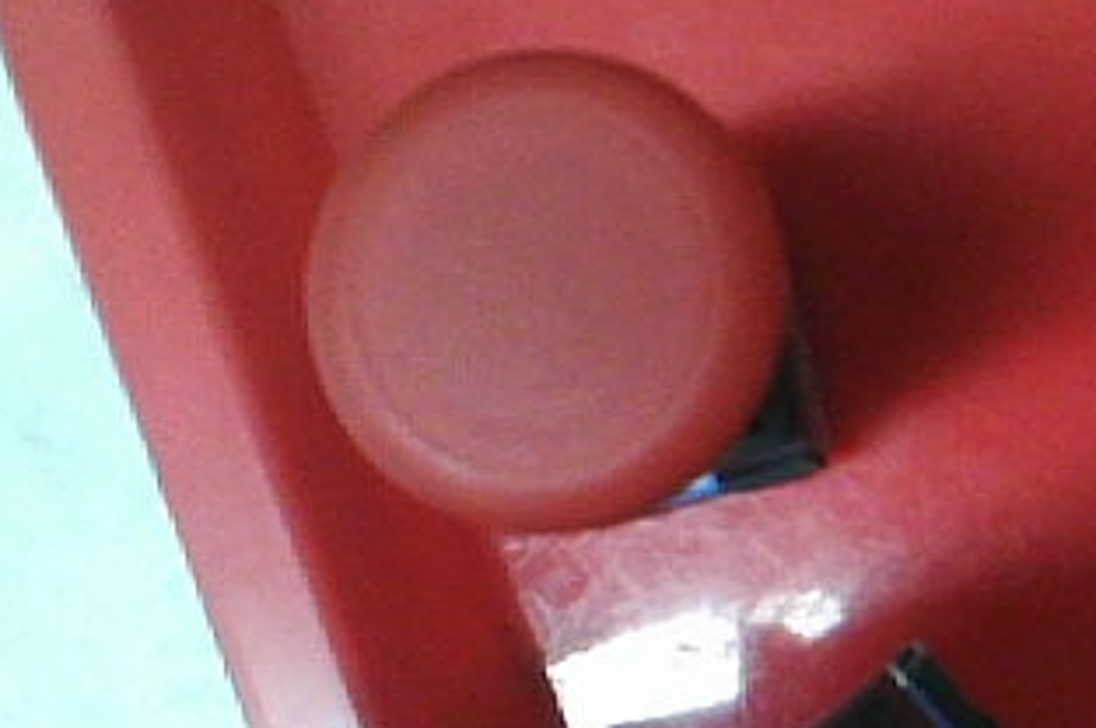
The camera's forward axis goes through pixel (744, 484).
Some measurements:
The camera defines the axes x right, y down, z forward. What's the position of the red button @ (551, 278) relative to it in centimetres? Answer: (-1.6, -1.6, 13.8)
